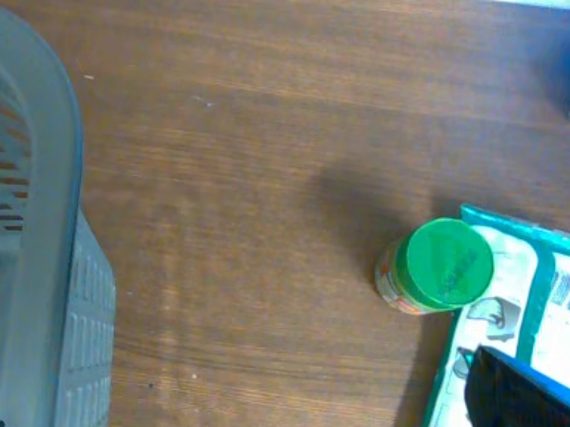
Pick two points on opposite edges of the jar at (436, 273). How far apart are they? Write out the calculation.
Physical size ≈ 6.2 cm
Edges: (414, 234), (457, 308)
Apparent size = √((457 - 414)² + (308 - 234)²) = 86 px
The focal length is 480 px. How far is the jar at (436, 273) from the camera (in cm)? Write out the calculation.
Distance from the camera = focal length · physical size / apparent size = 480 · 6.2 / 86 = 34.6 cm
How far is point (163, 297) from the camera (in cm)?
42.7
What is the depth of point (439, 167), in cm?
46.6
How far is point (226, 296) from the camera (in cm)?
42.8
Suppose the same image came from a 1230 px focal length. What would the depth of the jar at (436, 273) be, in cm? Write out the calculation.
Distance from the camera = focal length · physical size / apparent size = 1230 · 6.2 / 86 = 88.7 cm
